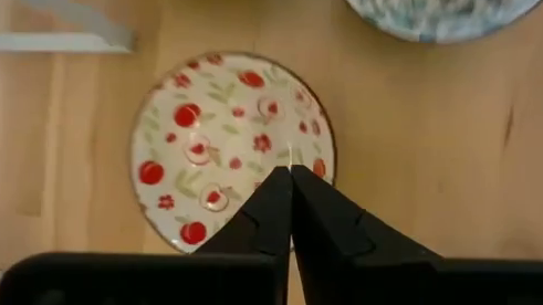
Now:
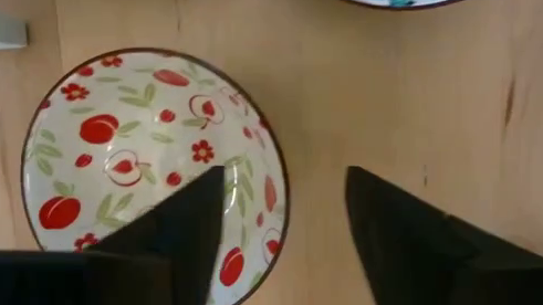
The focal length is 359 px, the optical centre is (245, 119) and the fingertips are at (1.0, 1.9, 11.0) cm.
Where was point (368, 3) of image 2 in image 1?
[404, 39]
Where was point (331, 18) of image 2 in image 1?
[372, 52]
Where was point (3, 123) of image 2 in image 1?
[98, 113]
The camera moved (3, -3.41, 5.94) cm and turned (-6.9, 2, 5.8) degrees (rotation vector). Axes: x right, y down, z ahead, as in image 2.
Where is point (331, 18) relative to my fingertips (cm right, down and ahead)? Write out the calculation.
Same point in image 1: (372, 52)
Lens distortion: small
With the camera's turn undone = (372, 52) rotated by (6.9, -2, -5.8) degrees = (352, -5)
Disparity in y = -5 - 18 = -23 px
Pixels from centre = -5 - 119 = -124 px
Depth = (focal length * move down - pixels from centre * move ahead) / disparity = (359 * (-3.41) - (-124) * 5.94) / (-23) = (-1224.19 - (-736.56)) / (-23) = -487.63 / (-23) = 21.2 cm
Right of the camera = (x - centre x) * depth / focal length = (331 - 245) * 21.2 / 359 = 5.1 cm
Down from the camera = (y - centre y) * depth / focal length = (18 - 119) * 21.2 / 359 = -6.0 cm
From the fingertips = (right, down, depth) - fingertips = (5.1, -6.0, 21.2) - (1.0, 1.9, 11.0) = (4.1, -7.9, 10.2) cm
Between the fingers? no
